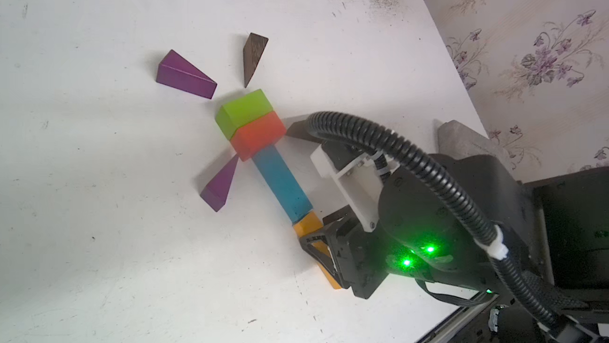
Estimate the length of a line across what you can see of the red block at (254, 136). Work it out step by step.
True size ≈ 6.5 cm
Endpoints: (234, 149), (280, 121)
Size in the image = sqrt((280 - 234)^2 + (149 - 121)^2) = 54 px
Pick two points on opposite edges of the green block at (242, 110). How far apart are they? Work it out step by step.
True size ≈ 6.6 cm
Endpoints: (219, 127), (265, 96)
Size in the image = sqrt((265 - 219)^2 + (127 - 96)^2) = 55 px
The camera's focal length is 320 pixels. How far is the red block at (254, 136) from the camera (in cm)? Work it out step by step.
Depth = focal length * true size / size in the image = 320 * 6.5 / 54 = 38.5 cm
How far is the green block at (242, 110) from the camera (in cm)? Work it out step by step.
Depth = focal length * true size / size in the image = 320 * 6.6 / 55 = 38.4 cm
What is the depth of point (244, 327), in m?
0.328
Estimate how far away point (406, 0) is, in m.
0.659
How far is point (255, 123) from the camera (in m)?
0.368
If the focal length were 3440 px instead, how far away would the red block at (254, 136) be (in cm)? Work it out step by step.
Depth = focal length * true size / size in the image = 3440 * 6.5 / 54 = 414.1 cm
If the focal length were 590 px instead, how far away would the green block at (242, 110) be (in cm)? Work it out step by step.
Depth = focal length * true size / size in the image = 590 * 6.6 / 55 = 70.8 cm
